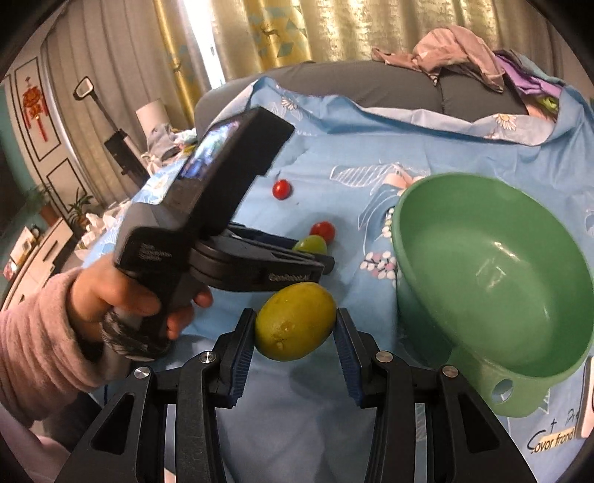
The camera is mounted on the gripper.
In a depth map where nearer surfaces are rendered brighter, which of the green fruit at <312, 243> or the yellow-green fruit at <297, 317> would appear darker?
A: the green fruit
B: the yellow-green fruit
A: the green fruit

If you index the photo as a matrix with rows counted from the top, does the green fruit at <312, 243> sit in a later row than the yellow-green fruit at <297, 317>?
A: no
B: yes
A: no

